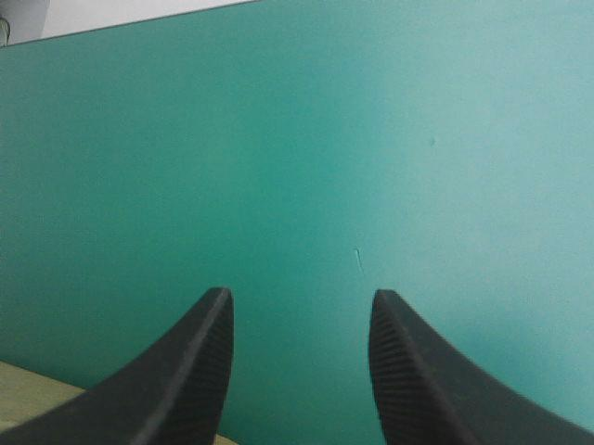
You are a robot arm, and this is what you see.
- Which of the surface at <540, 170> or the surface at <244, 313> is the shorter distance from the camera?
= surface at <540, 170>
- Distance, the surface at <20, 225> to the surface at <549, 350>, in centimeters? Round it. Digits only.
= 44
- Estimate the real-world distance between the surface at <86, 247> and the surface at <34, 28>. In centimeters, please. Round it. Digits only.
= 28
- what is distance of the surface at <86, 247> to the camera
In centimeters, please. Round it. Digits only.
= 39
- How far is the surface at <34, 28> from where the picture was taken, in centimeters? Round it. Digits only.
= 51
